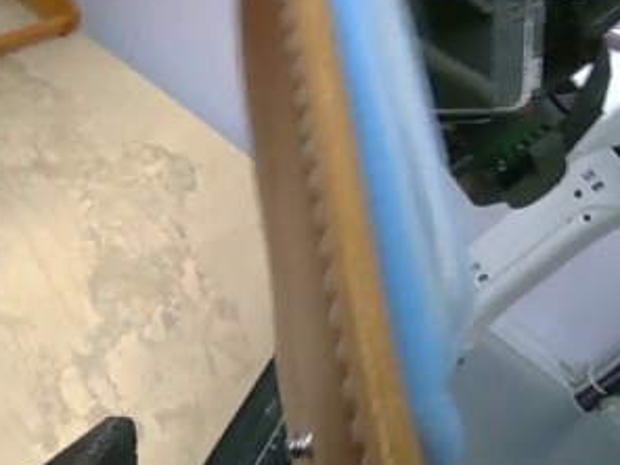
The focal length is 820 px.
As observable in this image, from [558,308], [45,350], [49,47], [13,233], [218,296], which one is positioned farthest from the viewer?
[558,308]

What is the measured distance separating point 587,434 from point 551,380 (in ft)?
0.240

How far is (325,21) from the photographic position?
87 mm

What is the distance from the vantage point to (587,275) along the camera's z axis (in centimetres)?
91.4

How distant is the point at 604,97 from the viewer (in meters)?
0.383

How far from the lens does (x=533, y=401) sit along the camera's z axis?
90.5 cm

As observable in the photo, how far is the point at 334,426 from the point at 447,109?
133 millimetres

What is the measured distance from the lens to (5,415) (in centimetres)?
58.1

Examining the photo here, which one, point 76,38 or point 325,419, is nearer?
point 325,419

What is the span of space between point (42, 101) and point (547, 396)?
2.084ft

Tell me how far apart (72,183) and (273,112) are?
0.710m

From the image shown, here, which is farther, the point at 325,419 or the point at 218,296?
the point at 218,296

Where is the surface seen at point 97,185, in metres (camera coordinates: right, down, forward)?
(-0.204, -0.045, 0.787)

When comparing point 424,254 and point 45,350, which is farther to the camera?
point 45,350

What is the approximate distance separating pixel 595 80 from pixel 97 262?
1.570 feet

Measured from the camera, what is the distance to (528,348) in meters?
0.958

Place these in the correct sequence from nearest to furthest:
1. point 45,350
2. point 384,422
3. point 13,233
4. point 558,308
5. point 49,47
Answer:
point 384,422, point 45,350, point 13,233, point 49,47, point 558,308

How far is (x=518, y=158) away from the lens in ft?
1.147

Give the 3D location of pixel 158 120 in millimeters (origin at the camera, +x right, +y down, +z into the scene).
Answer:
(-167, -122, 904)

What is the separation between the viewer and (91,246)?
2.407ft

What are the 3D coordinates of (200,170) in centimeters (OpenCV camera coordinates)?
(-11.8, -6.5, 88.2)

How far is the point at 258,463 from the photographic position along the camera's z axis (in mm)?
668

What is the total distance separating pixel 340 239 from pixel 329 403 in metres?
0.020
